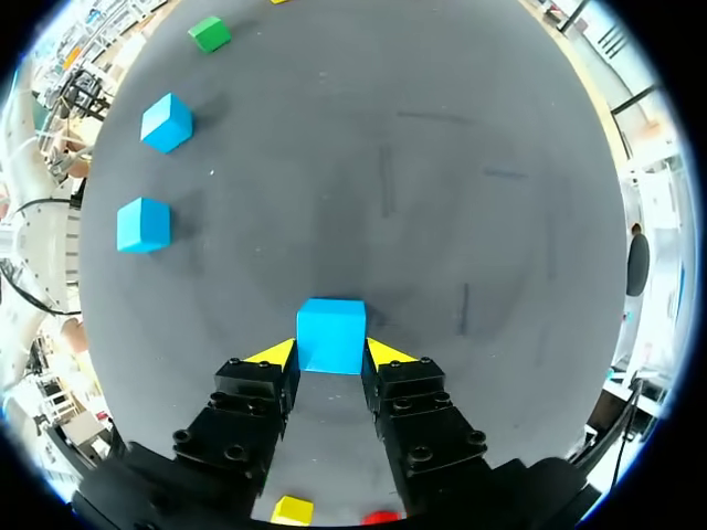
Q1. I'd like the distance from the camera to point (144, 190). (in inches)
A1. 5.3 inches

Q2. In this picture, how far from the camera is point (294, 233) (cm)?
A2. 12.7 centimeters

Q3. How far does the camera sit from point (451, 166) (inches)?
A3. 4.8 inches

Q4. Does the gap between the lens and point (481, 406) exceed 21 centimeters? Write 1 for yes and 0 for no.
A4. 0

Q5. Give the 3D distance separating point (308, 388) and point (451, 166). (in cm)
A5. 16.0 centimeters

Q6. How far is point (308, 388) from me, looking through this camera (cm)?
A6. 12.5 centimeters

